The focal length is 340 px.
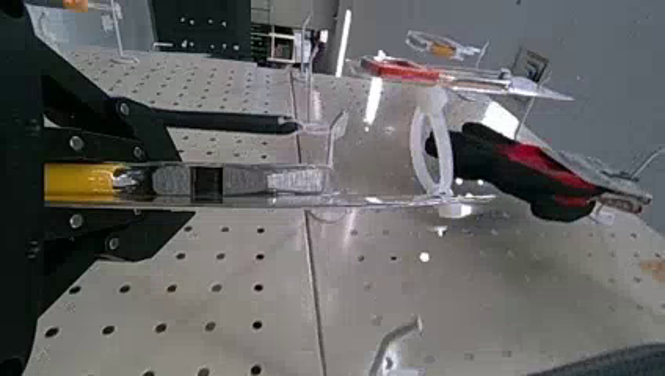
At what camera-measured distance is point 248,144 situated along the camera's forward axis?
0.388 metres

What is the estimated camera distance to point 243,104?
474mm

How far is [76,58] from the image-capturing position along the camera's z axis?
50.0 cm

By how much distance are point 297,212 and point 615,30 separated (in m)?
1.534

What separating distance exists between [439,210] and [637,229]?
0.236 m

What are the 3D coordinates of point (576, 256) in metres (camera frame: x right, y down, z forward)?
(0.234, 0.064, 0.325)

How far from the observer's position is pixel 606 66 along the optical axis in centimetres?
125.4

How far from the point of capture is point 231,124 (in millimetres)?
241

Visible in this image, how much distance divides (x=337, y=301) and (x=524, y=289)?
0.160 m

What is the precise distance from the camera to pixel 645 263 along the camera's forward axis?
332 millimetres

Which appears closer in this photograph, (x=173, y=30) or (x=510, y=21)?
(x=510, y=21)

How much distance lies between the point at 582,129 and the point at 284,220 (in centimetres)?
146.3

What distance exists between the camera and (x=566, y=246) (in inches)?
13.16

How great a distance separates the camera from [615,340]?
0.254 metres

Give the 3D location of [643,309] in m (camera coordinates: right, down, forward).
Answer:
(0.261, 0.101, 0.284)

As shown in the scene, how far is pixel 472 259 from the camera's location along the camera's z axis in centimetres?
29.8

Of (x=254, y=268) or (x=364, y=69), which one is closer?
(x=254, y=268)

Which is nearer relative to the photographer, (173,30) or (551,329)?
(551,329)

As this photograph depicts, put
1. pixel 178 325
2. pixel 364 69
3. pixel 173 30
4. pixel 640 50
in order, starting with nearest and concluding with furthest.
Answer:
pixel 178 325 < pixel 364 69 < pixel 640 50 < pixel 173 30

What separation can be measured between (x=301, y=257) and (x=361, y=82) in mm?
429

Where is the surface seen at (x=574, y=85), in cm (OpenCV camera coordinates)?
(99.4, -43.5, 138.9)

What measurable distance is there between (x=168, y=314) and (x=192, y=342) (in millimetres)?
26

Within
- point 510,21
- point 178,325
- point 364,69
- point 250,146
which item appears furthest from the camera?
point 510,21
